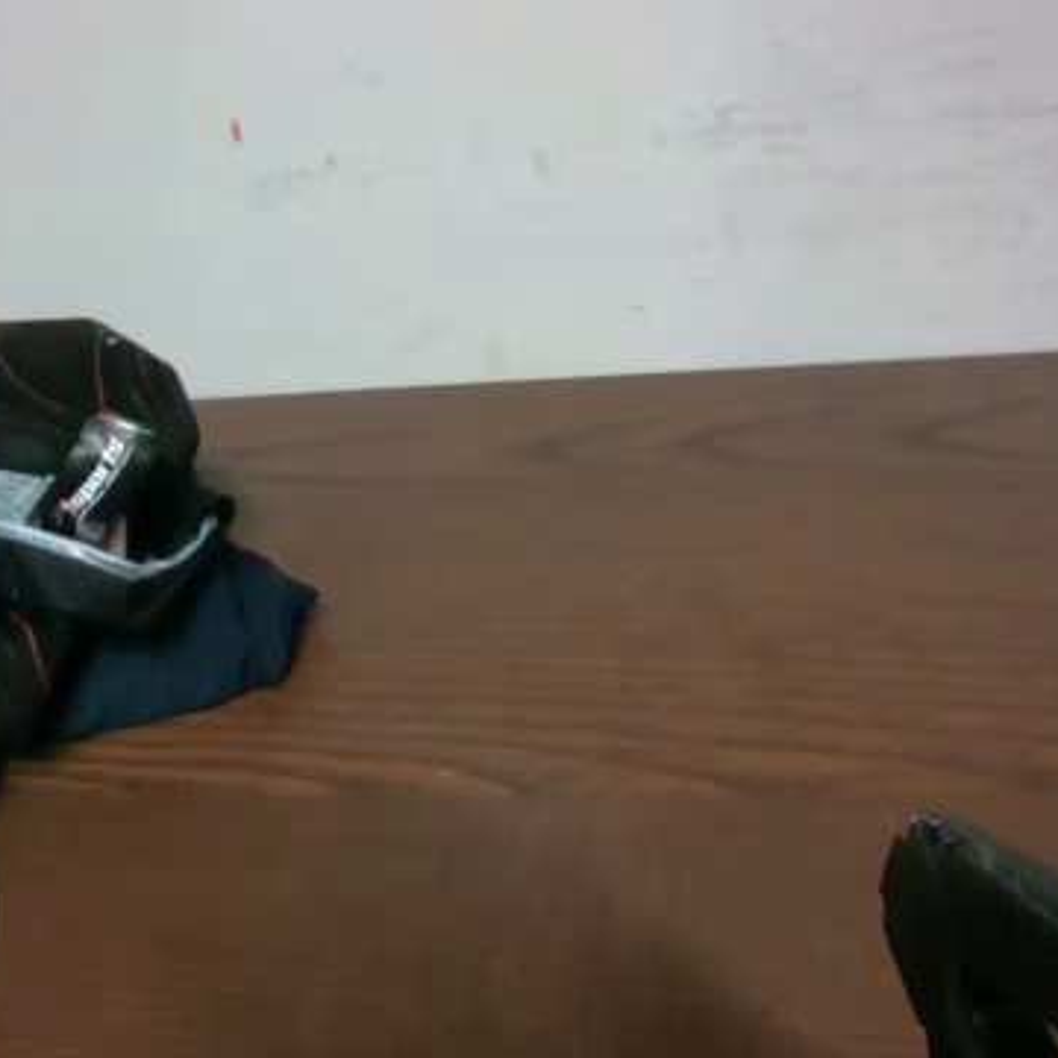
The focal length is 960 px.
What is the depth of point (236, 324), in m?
0.620
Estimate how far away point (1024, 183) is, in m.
0.529
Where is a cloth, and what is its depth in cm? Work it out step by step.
Location: (160, 674)
Edge pixels: (84, 736), (300, 583)
Size in the image = √((300 − 84)² + (736 − 583)²) = 265 px
Real size ≈ 10.3 cm
Depth = focal length × real size ÷ size in the image = 960 × 10.3 ÷ 265 = 37.3 cm
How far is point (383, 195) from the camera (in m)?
0.569
